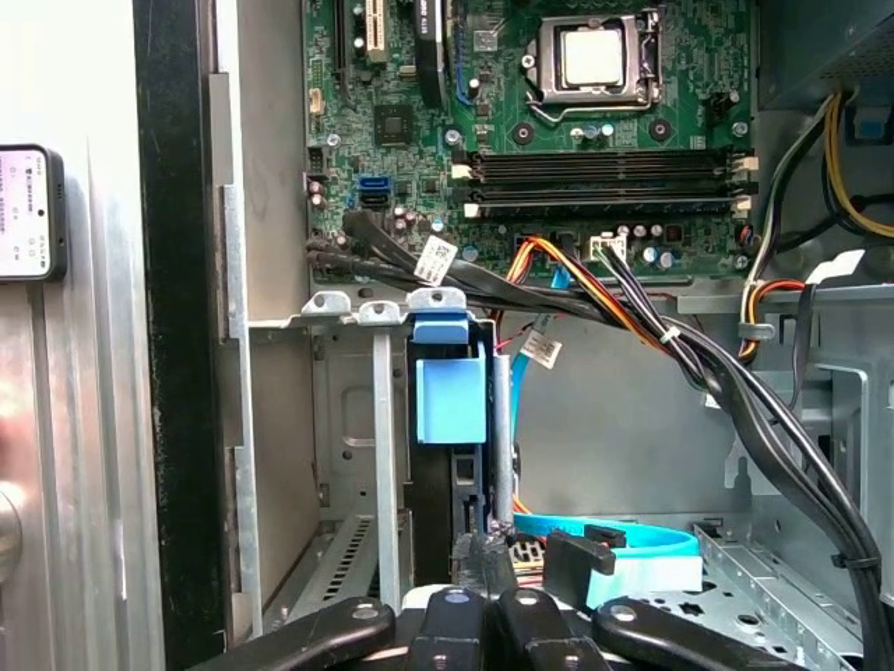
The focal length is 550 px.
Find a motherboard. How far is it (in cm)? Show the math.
Position in the image: (584, 125)
Edges: (308, 140), (750, 140)
Apparent size = 750 - 308 = 442 px
Actual size ≈ 24.3 cm
Distance from the camera = focal length × actual size / apparent size = 550 × 24.3 / 442 = 30.2 cm
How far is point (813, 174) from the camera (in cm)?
30.3
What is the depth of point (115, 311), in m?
0.33
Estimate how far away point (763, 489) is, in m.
0.26
